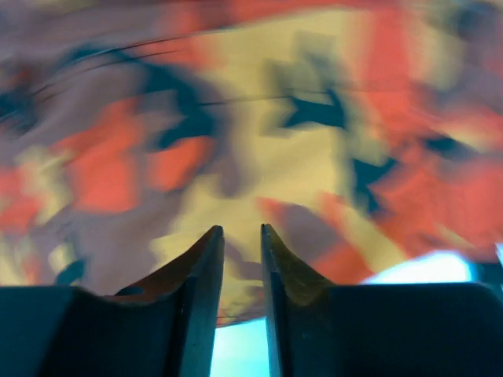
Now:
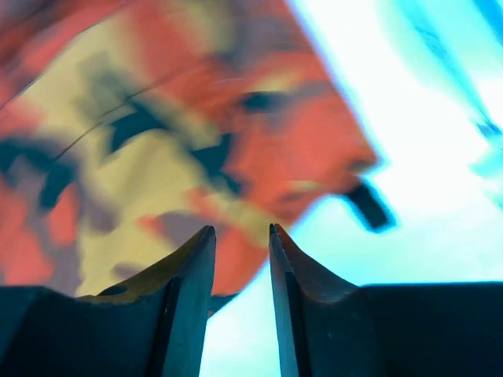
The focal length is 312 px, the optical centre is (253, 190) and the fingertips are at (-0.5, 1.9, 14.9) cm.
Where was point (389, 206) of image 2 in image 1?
out of view
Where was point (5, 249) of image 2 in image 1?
[92, 168]
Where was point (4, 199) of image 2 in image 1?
[117, 119]
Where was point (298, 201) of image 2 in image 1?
[429, 245]
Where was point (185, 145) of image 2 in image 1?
[350, 152]
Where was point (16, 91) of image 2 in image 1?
[204, 27]
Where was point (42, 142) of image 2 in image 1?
[202, 84]
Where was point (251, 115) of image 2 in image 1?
[429, 153]
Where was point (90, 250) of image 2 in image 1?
[200, 207]
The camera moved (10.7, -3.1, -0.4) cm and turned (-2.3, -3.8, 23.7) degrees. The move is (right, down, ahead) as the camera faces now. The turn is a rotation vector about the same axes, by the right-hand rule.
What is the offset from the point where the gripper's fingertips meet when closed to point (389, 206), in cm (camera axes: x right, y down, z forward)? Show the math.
Same point in image 1: out of view, so can't triangulate
Estimated depth ≈ 19.4 cm
Right of the camera = (x − centre x) × depth ÷ focal length = (389 − 253) × 19.4 ÷ 312 = 8.5 cm
Down from the camera = (y − centre y) × depth ÷ focal length = (206 − 190) × 19.4 ÷ 312 = 1.0 cm
Offset = (right, down, depth) − fingertips = (8.5, 1.0, 19.4) − (-0.5, 1.9, 14.9) = (9.0, -0.9, 4.5) cm
Would the fingertips close on that exact spot? no
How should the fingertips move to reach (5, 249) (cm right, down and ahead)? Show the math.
Same point in image 1: (92, 168)
Lens distortion: small
Without the rotation = (92, 168) rotated by (2.3, 3.8, -23.7) degrees = (119, 217)
Parallax in x = 119 − 5 = 114 px
Pixels from centre = 119 − 253 = -134 px
Depth = (focal length × move right − pixels from centre × move ahead) ÷ parallax = (312 × 10.7 − (-134) × (-0.4)) ÷ 114 = (3338.4 − 53.6) ÷ 114 = 3284.8 ÷ 114 = 28.8 cm
Right of the camera ≈ -23.2 cm
Down from the camera ≈ 5.5 cm
Offset = (right, down, depth) − fingertips = (-23.2, 5.5, 28.8) − (-0.5, 1.9, 14.9) = (-22.7, 3.6, 13.9) cm
Would the fingertips close on that exact spot? no
